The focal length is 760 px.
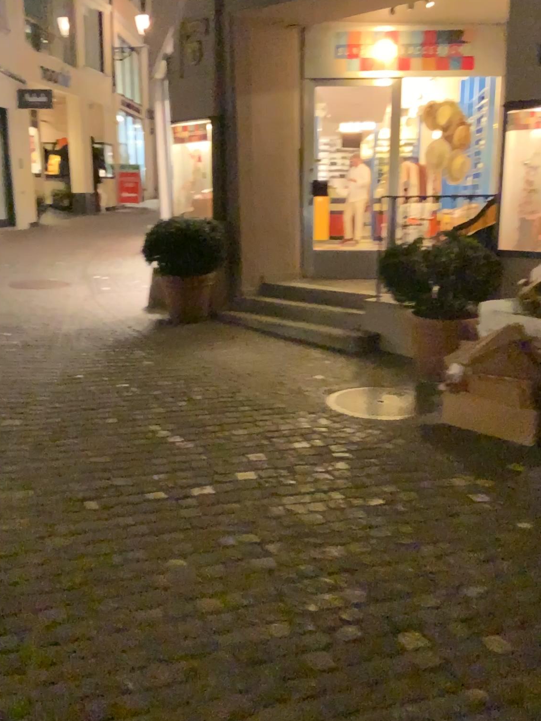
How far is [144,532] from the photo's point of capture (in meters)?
3.05

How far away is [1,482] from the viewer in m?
3.51

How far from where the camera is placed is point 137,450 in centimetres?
394

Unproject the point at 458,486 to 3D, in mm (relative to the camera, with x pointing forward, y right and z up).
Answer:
(3577, 895, -601)

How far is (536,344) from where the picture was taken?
14.0 feet

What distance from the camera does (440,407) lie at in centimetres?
451

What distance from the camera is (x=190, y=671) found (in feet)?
7.13

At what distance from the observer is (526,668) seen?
2.22 meters

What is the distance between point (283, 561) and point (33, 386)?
2.78 meters

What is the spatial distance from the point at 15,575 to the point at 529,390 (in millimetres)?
2849

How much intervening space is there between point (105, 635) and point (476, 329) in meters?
3.27

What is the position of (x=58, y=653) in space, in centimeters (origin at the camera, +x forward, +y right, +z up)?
(224, -63, -87)

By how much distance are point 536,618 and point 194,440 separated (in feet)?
7.00

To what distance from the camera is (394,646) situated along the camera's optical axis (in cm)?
231

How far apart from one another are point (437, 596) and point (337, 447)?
1.51 m

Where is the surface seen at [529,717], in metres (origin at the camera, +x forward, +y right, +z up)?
(2.01, 0.70, -0.97)

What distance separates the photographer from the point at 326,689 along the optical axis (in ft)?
6.90

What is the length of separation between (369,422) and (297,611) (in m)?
2.10
